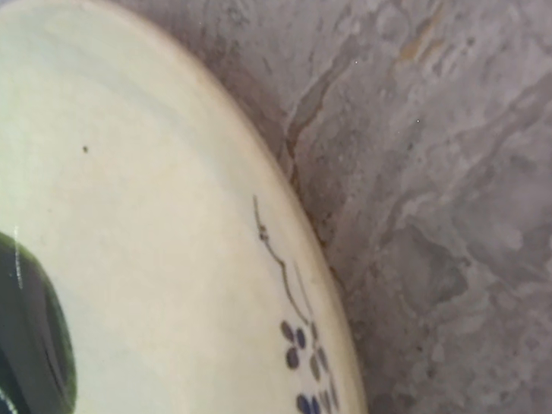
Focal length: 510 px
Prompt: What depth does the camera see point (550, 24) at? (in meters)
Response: 0.064

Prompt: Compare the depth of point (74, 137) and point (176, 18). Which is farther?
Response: point (74, 137)

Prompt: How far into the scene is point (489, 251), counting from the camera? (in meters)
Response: 0.074

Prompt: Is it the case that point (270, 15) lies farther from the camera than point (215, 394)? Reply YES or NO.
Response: NO.

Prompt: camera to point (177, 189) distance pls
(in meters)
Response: 0.115

